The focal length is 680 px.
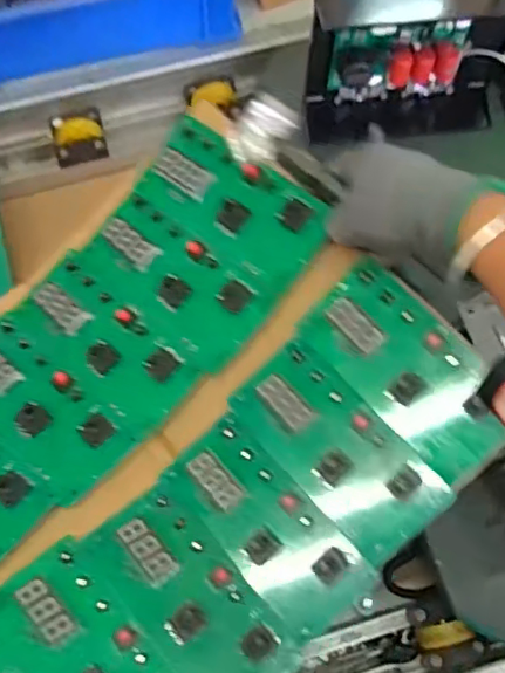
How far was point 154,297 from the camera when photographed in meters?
0.460

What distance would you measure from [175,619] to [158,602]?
1.4 cm

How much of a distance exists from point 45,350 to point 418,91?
445mm

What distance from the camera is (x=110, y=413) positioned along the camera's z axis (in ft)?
1.438

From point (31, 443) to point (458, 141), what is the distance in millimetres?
508

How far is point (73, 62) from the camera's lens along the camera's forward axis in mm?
694

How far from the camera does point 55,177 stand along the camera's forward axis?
0.704m

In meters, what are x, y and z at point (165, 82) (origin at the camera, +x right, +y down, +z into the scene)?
(-0.091, -0.261, 0.717)

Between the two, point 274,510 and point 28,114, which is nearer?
point 274,510

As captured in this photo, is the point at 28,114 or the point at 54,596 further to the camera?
the point at 28,114

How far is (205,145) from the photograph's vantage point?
0.469 m

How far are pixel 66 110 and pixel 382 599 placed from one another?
0.573m

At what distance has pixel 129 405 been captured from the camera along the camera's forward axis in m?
0.443

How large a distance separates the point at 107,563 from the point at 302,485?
0.416 ft

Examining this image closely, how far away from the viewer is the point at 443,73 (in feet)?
2.003

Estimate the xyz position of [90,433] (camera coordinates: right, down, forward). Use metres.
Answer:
(-0.104, 0.063, 0.427)

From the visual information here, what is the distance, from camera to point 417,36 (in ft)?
1.907

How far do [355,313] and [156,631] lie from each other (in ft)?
0.725

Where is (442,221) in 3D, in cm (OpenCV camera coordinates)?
(9.9, -5.9, 35.8)

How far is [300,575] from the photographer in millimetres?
392
